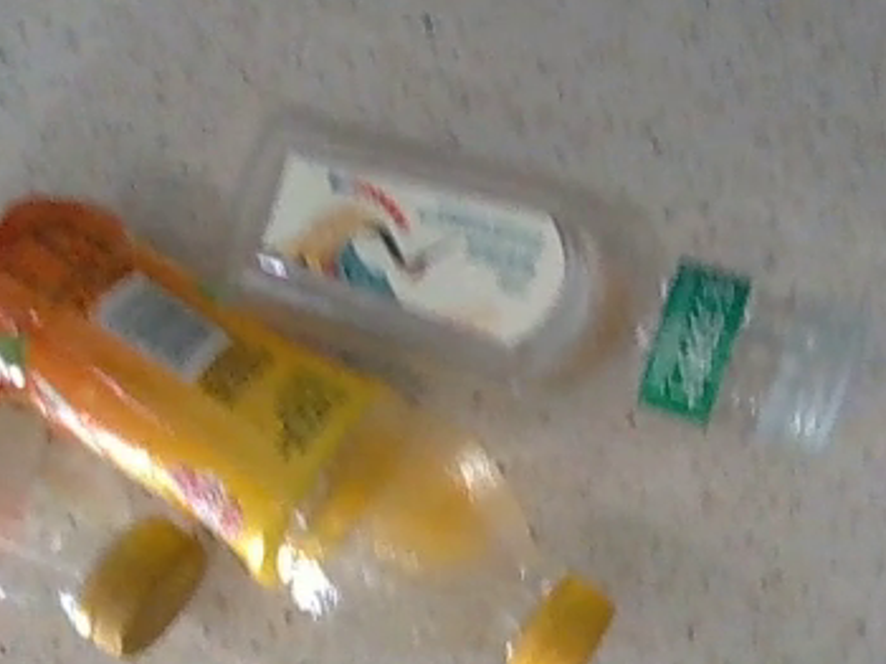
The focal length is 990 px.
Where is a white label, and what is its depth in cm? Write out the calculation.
Pixel: (474, 262)
Edge pixels: (274, 208), (562, 288)
Span in pixels = √((562 - 274)² + (288 - 208)²) = 299 px
Real span ≈ 7.7 cm
Depth = focal length × real span / span in pixels = 990 × 7.7 / 299 = 25.5 cm
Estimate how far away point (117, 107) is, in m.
0.334
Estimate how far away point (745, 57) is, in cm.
28.7
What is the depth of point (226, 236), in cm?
32.1
